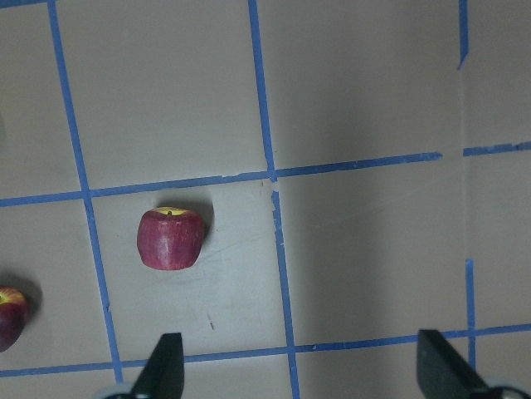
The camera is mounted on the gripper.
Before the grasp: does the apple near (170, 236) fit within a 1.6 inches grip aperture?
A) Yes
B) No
B

